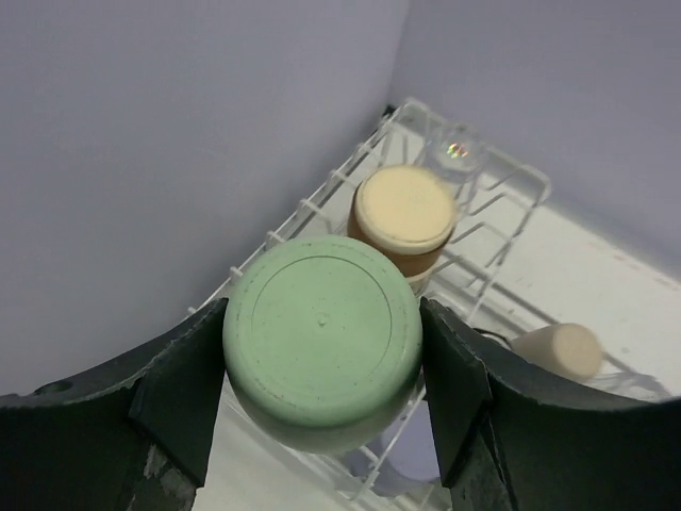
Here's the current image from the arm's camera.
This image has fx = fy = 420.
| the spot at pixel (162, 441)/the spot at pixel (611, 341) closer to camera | spot at pixel (162, 441) |
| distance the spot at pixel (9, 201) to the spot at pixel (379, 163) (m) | 0.514 |
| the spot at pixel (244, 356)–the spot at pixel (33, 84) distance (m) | 0.210 |
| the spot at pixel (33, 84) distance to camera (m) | 0.217 |
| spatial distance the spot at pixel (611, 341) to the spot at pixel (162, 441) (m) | 0.634 |
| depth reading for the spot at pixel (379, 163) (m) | 0.673 |
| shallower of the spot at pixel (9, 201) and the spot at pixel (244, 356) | spot at pixel (244, 356) |
